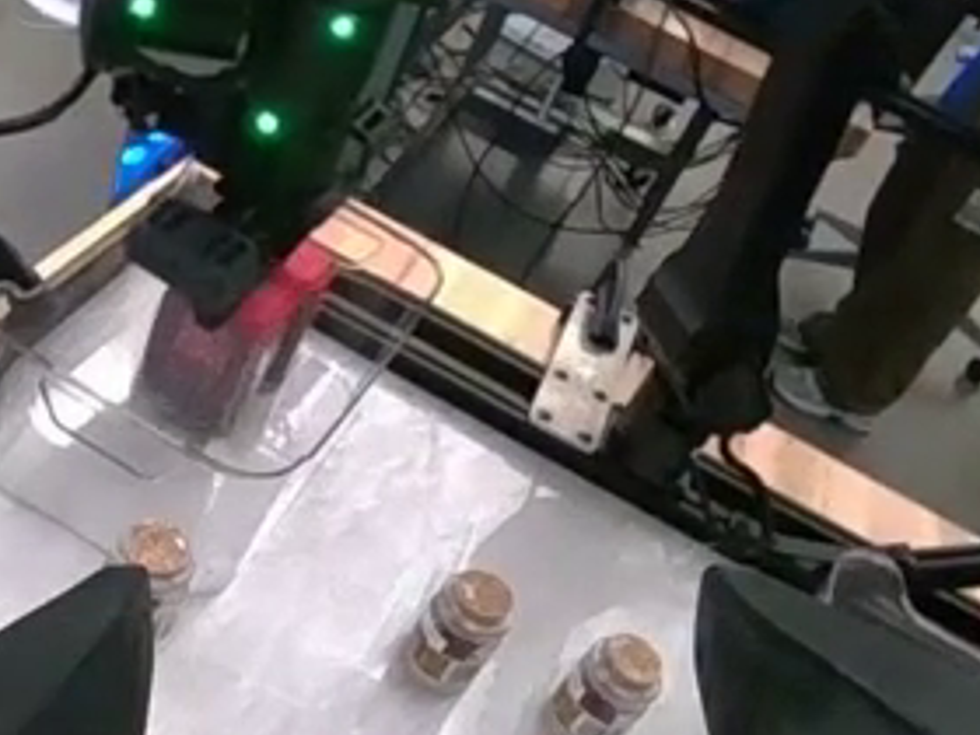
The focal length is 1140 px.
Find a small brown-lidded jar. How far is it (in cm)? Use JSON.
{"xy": [470, 607], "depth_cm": 56.2}
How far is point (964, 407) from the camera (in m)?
2.808
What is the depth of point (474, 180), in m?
2.614
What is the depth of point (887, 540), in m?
0.792
